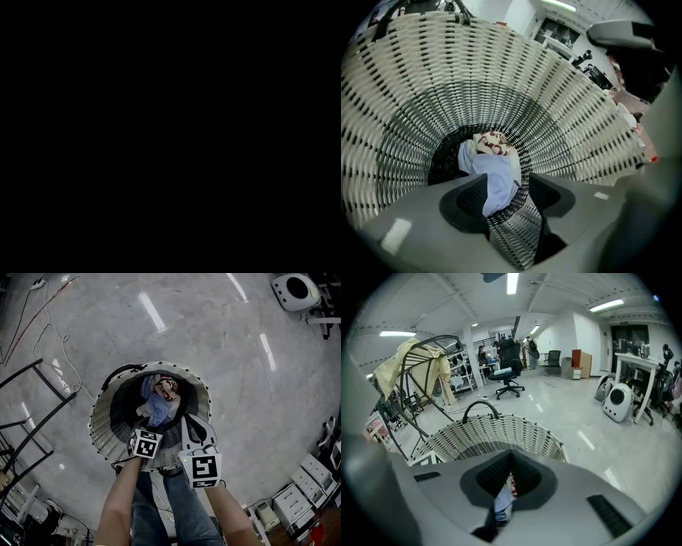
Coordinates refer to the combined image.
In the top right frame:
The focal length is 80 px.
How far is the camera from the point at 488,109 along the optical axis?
262 millimetres

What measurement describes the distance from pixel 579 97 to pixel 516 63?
16.1cm

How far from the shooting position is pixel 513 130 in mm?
320

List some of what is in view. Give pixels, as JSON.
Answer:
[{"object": "blue garment", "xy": [496, 175]}]

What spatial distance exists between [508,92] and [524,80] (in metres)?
0.059

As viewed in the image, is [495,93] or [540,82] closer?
[540,82]

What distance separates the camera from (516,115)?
0.279m

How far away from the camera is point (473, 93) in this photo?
0.198 metres

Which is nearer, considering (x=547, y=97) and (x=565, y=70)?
(x=565, y=70)

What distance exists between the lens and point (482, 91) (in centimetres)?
20.6

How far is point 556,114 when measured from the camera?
182 millimetres

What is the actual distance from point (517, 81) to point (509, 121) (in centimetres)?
14.7

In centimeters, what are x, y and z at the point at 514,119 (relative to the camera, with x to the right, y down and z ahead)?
(2.3, -5.6, 29.2)

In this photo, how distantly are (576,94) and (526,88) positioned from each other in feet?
0.421

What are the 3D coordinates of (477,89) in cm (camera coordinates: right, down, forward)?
(-8.5, -12.3, 19.5)

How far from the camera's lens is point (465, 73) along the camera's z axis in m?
0.141

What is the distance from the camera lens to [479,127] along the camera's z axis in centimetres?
30.2

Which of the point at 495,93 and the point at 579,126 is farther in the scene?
the point at 495,93
